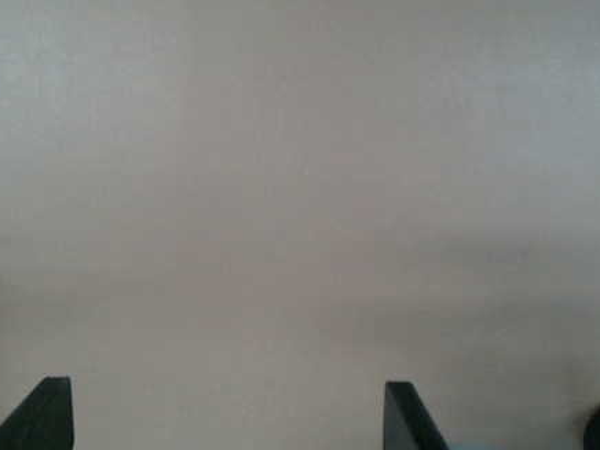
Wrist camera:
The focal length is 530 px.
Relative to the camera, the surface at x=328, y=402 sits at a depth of 567 millimeters.
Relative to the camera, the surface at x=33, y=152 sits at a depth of 505 millimeters.
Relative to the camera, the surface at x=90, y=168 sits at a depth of 511 millimeters.
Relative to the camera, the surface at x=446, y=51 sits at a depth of 513 millimeters.
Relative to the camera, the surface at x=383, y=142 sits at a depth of 525 millimeters.
